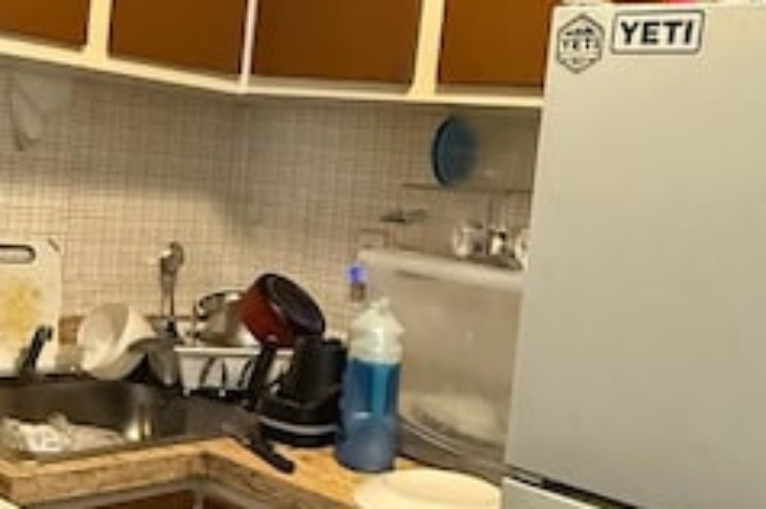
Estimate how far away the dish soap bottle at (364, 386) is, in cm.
173.3
